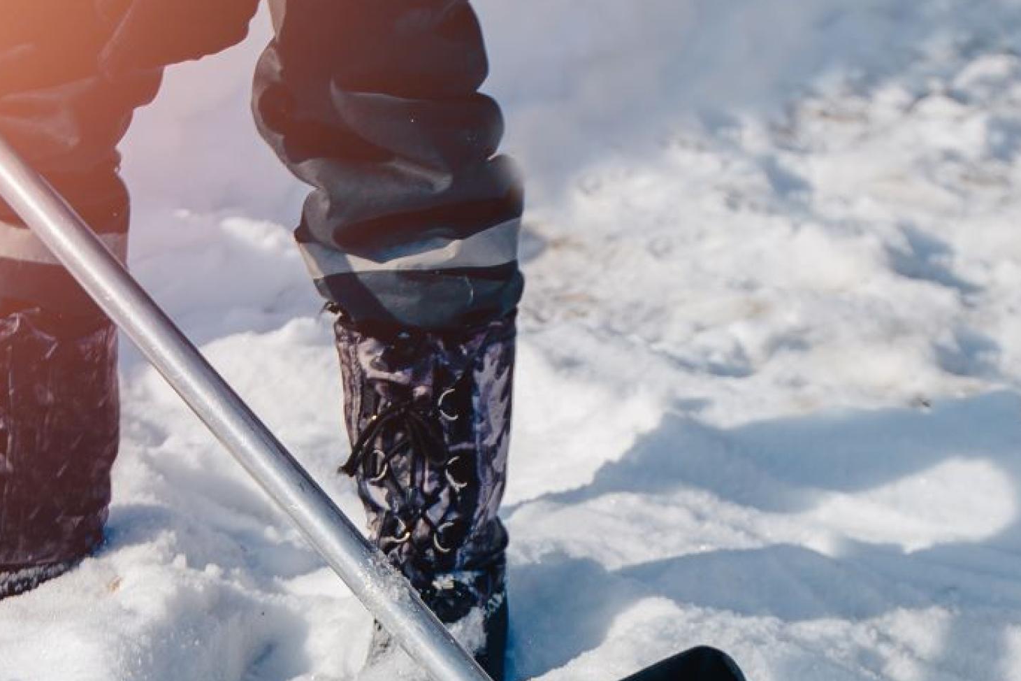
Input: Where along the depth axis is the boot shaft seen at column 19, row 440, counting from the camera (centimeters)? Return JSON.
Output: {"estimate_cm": 204}
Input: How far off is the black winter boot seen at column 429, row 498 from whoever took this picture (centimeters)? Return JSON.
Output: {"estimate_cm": 190}
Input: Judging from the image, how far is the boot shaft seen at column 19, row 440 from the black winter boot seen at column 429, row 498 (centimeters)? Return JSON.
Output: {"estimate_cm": 41}
